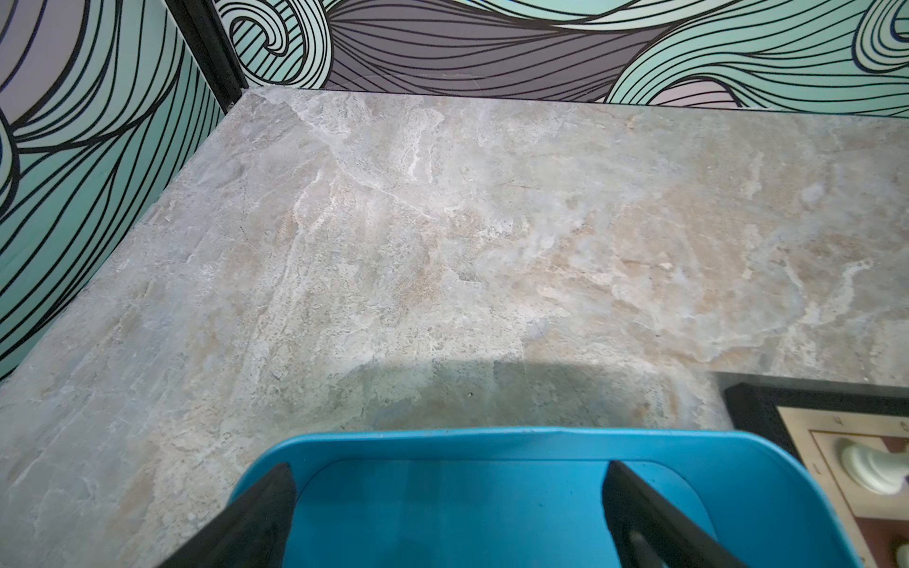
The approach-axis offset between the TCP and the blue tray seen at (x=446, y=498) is 0.029 meters.
